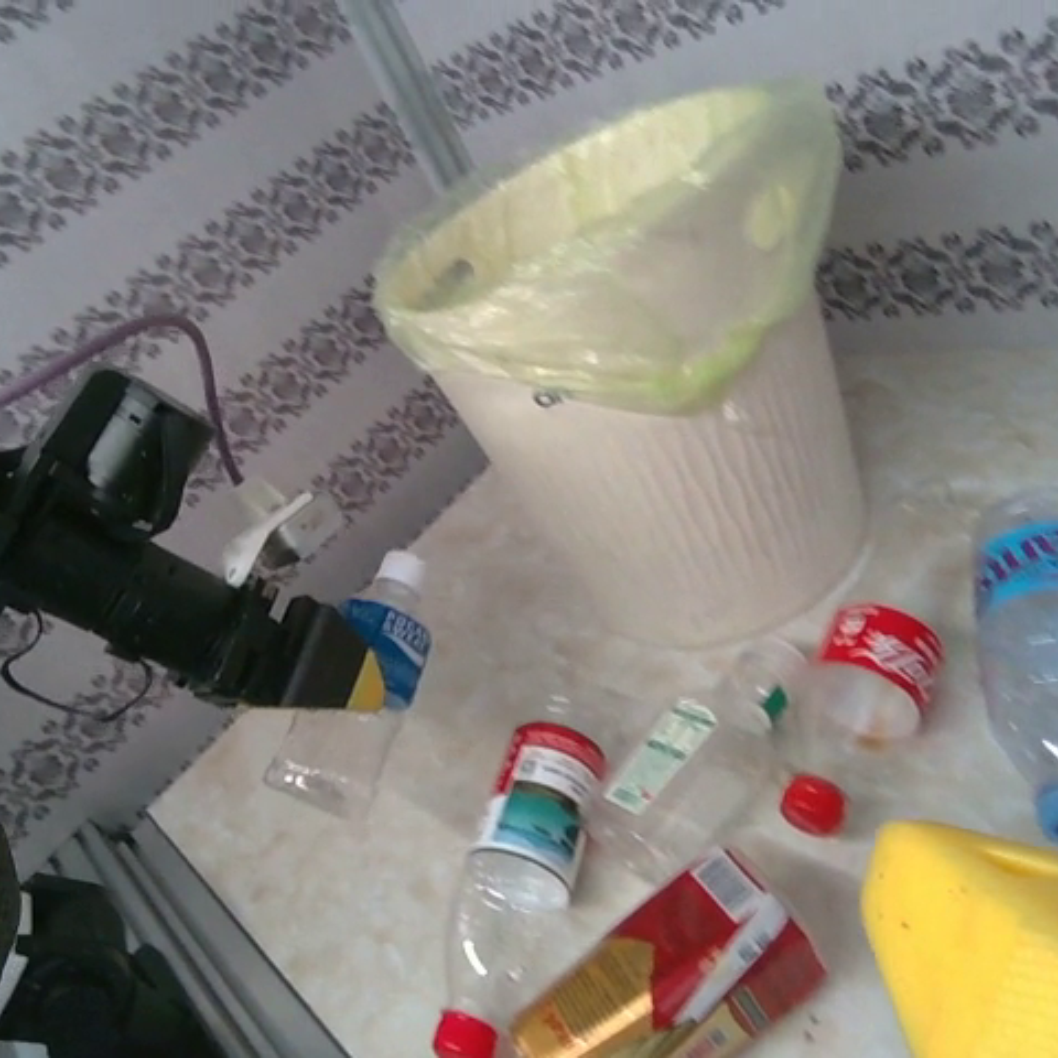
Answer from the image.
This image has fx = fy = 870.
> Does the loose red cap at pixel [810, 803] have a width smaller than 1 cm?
no
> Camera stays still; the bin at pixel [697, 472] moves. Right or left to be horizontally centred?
left
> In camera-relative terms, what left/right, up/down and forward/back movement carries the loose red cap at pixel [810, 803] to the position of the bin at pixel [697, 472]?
left 3.4 cm / up 17.2 cm / forward 7.7 cm
